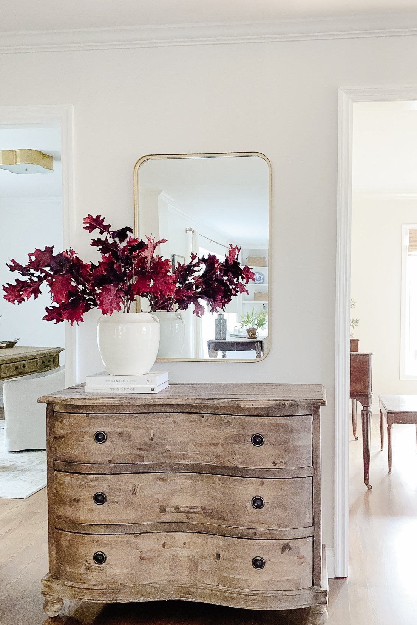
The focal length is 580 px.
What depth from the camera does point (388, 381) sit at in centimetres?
698

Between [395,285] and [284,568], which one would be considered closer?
[284,568]

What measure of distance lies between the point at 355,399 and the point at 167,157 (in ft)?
8.36

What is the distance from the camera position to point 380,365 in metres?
7.01

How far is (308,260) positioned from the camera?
2.71 meters

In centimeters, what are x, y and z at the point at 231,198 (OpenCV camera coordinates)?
(11, -53, 275)

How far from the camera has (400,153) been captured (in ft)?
16.9

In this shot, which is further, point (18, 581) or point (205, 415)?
point (18, 581)

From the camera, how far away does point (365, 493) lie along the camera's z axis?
399 centimetres

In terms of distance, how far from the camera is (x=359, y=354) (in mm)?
4240

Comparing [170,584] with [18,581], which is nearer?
[170,584]

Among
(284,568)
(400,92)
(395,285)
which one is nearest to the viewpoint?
(284,568)

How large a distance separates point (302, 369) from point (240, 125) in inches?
46.0

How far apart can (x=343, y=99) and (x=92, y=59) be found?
120 centimetres

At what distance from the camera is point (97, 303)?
2430mm

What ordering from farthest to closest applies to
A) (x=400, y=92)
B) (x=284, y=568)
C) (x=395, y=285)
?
(x=395, y=285)
(x=400, y=92)
(x=284, y=568)

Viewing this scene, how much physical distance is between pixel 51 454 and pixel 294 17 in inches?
84.0

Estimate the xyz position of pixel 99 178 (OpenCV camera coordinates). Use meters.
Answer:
(-0.53, -0.65, 2.82)

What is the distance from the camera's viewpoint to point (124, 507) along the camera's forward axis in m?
2.26

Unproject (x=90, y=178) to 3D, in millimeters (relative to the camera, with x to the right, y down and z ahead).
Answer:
(-570, -646, 2821)

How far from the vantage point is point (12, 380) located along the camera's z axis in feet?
16.6

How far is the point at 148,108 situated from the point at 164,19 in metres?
0.39

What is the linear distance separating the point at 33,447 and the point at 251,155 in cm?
337
